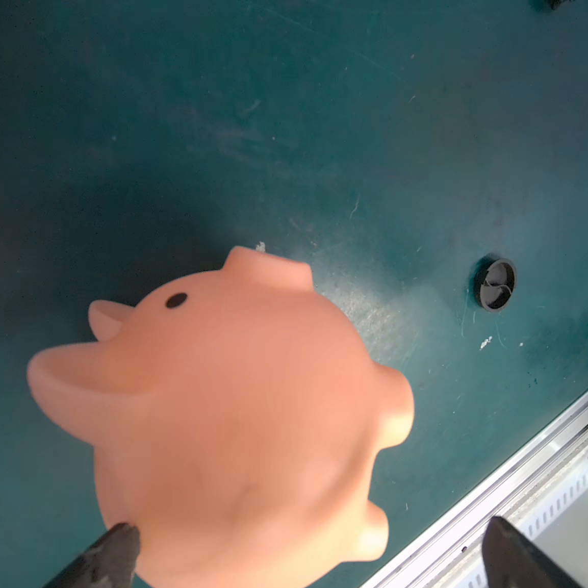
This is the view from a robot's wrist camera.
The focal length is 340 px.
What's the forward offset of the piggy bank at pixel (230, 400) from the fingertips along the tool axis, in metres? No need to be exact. In the pointing direction, the distance still to close between the jaws and the piggy bank at pixel (230, 400) is 0.01 m.
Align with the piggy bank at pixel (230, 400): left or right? To reach the piggy bank at pixel (230, 400), the hand has to go left.
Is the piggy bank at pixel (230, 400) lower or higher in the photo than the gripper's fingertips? The piggy bank at pixel (230, 400) is higher in the photo.
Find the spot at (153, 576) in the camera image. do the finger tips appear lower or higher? In the camera image, the finger tips appear higher than the spot at (153, 576).
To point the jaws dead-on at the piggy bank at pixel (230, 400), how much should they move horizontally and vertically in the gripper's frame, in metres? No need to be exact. The in-plane displacement from the gripper axis to the piggy bank at pixel (230, 400) amounts to 0.02 m left and 0.03 m up.
